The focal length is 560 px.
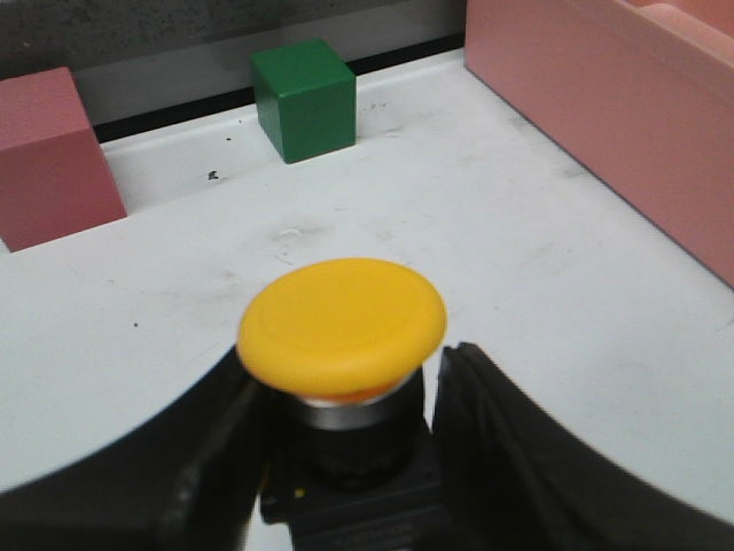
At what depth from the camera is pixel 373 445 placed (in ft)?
0.326

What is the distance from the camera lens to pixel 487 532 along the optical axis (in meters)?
0.088

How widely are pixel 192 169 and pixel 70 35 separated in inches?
3.65

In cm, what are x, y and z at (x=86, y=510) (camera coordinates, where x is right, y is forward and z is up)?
(-3.0, 6.1, -2.8)

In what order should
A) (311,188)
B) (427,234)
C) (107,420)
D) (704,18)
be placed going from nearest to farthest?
(107,420) < (427,234) < (311,188) < (704,18)

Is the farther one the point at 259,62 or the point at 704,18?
the point at 704,18

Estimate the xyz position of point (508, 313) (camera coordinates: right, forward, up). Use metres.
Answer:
(0.069, 0.278, -0.031)

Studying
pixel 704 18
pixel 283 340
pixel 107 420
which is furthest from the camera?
pixel 704 18

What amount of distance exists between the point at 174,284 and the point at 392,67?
237mm

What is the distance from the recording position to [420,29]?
1.337 ft

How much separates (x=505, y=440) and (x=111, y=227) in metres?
0.279

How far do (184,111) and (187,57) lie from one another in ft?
0.132

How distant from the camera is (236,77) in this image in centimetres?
36.7

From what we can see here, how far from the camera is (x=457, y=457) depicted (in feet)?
0.338

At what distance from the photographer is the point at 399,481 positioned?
0.104 metres

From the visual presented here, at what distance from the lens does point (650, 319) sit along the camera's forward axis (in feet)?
0.907

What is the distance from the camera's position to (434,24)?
1.343 feet

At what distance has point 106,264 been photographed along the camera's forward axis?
29.0 cm

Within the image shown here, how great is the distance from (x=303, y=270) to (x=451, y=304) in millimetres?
177

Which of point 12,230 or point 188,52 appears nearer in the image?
point 12,230

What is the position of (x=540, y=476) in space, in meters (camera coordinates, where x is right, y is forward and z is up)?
(0.022, 0.073, -0.029)

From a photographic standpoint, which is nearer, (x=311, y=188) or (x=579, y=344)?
(x=579, y=344)

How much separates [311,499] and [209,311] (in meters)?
0.185
